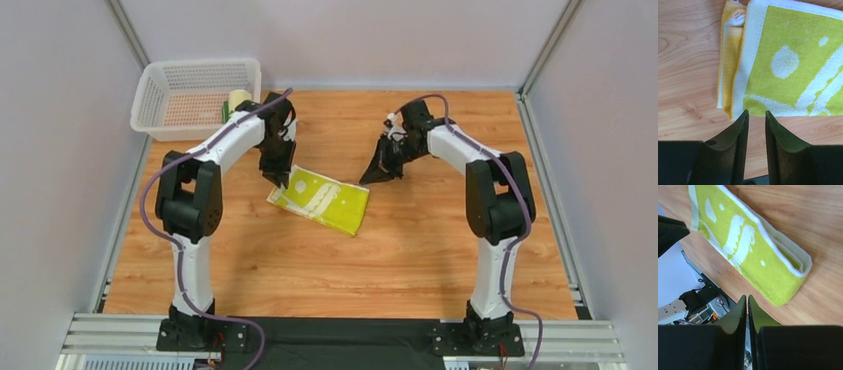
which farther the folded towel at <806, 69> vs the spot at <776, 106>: The spot at <776, 106>.
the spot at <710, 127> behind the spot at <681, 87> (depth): 5.6 cm.
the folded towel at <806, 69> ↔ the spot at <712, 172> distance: 15.2 cm.
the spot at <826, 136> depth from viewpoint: 30.0 cm.
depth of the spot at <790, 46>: 14.7 cm.
